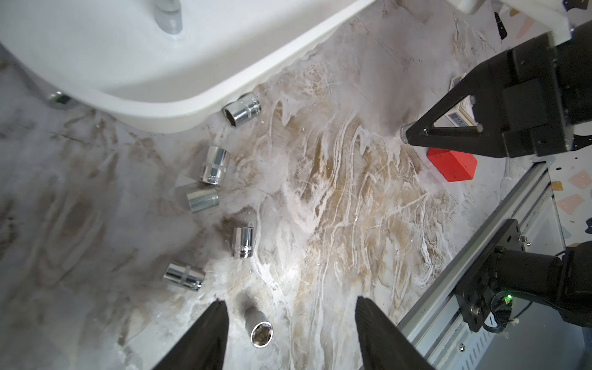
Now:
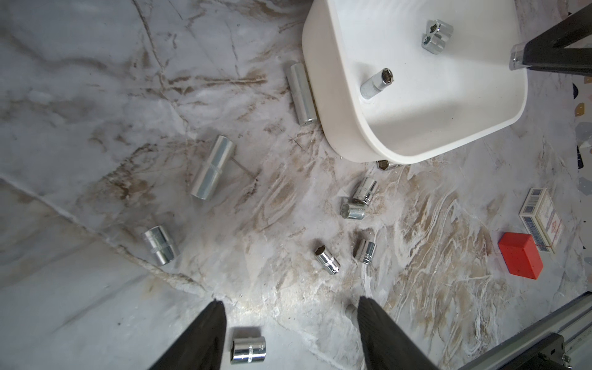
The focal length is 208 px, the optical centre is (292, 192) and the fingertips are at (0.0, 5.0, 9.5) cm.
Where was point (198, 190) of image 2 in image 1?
out of view
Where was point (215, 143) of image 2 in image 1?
out of view
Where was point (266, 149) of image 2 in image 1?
[9, 166]
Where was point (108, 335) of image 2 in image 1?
out of view
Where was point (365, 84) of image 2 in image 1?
[156, 12]
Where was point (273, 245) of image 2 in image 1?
[90, 294]
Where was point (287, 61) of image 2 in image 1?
out of view
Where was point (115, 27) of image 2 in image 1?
out of view
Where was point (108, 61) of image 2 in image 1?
out of view
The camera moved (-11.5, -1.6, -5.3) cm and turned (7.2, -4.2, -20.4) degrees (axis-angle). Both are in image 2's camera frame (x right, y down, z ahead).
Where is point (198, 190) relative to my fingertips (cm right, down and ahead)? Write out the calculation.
Match in image 1: out of view, so can't triangulate
Depth: about 14.9 cm
Right of the camera = (x - centre x) * depth / focal length = (198 - 292) * 14.9 / 208 = -6.7 cm
Down from the camera = (y - centre y) * depth / focal length = (190 - 192) * 14.9 / 208 = -0.1 cm
From the fingertips = (right, down, depth) - fingertips = (-6.7, -0.1, 14.9) - (0.0, 5.0, 9.5) = (-6.7, -5.1, 5.4) cm
Is that point where the fingertips would close? no
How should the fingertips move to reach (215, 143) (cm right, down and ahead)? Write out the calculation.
Match in image 1: out of view, so can't triangulate
Depth: about 15.5 cm
Right of the camera: about -5.7 cm
Down from the camera: about -3.4 cm
From the fingertips = (right, down, depth) - fingertips = (-5.7, -3.4, 15.5) - (0.0, 5.0, 9.5) = (-5.7, -8.4, 6.0) cm
Is that point where the fingertips would close? no
